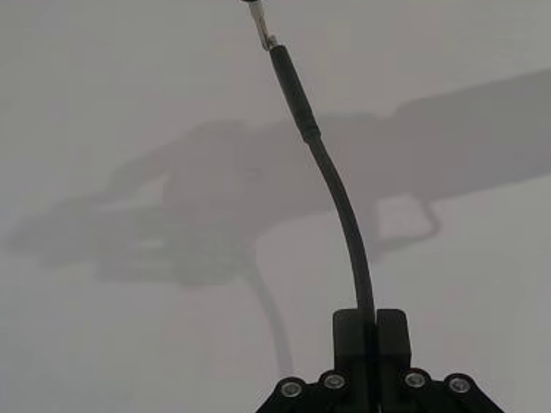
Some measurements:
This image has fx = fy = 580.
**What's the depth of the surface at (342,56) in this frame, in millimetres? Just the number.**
348

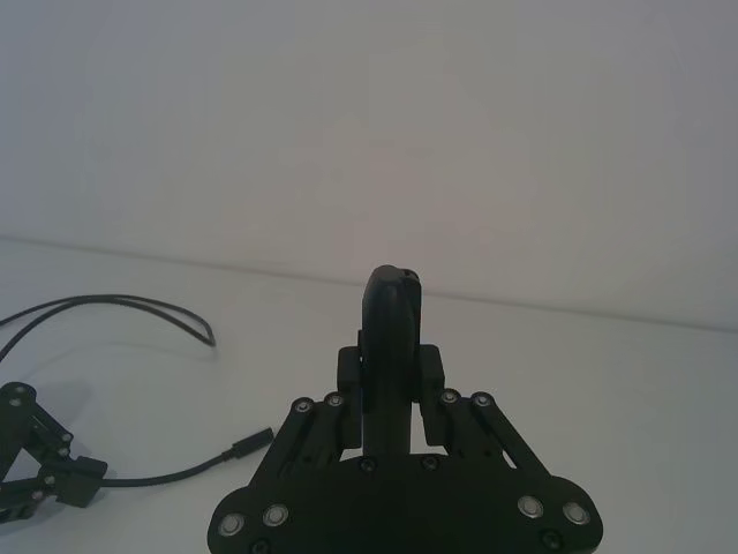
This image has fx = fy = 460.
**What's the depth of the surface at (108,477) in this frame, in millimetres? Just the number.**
308

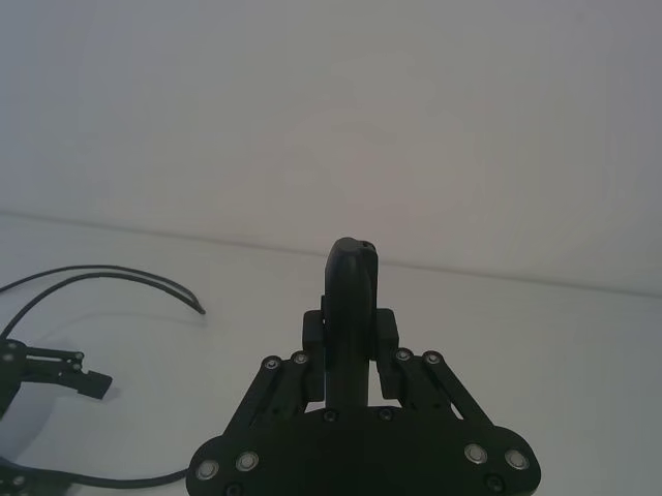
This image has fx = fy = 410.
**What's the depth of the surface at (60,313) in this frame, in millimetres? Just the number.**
428

